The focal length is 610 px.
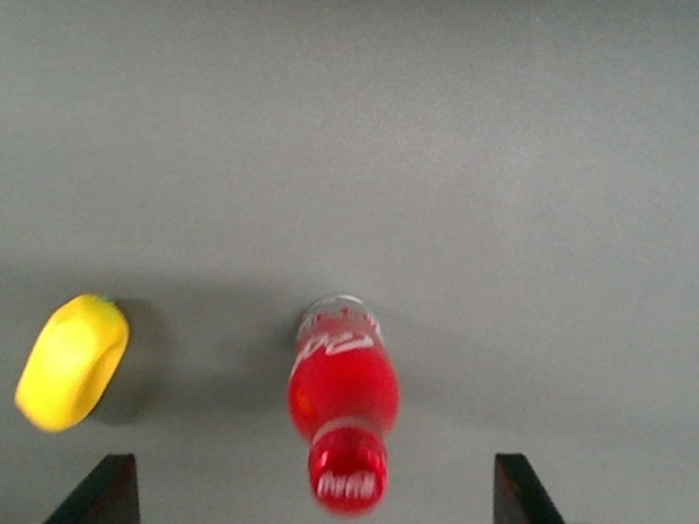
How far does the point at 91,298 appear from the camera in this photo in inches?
13.46

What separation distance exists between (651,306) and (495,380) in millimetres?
109

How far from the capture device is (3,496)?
0.381 m

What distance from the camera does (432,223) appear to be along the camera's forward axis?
1.206 ft

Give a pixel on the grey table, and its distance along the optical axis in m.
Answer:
(544,118), 0.361 m

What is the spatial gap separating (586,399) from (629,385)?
0.096ft

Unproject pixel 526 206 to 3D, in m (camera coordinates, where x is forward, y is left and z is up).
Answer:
(0.369, -0.108, 0.034)

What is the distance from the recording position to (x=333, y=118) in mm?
354

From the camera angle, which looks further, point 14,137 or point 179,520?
point 179,520

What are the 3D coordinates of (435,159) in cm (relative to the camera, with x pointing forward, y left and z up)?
(36.1, -5.1, 6.1)

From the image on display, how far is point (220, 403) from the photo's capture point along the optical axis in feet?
1.244

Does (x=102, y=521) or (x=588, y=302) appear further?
(x=588, y=302)

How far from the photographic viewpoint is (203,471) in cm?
38.6

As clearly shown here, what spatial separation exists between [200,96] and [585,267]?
25.5cm

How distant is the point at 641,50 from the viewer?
357 millimetres

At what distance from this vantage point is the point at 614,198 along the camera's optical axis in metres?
0.371

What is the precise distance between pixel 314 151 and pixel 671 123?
0.217 meters

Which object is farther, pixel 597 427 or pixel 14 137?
pixel 597 427
